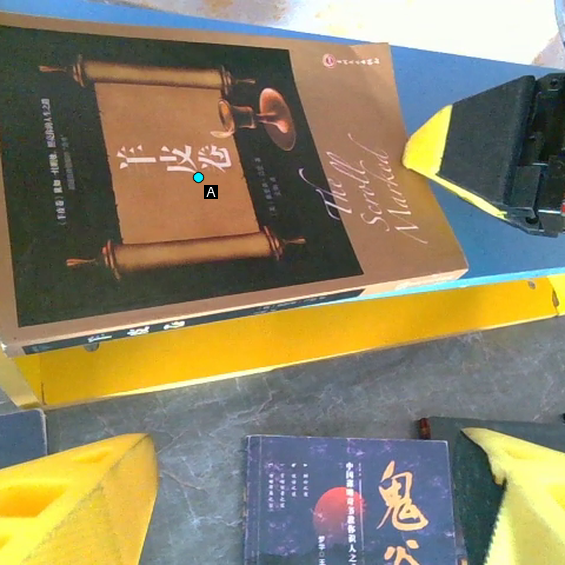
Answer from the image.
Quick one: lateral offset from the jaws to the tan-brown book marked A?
left by 48 mm
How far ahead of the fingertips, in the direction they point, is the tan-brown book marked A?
136 mm
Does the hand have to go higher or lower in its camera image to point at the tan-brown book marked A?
up
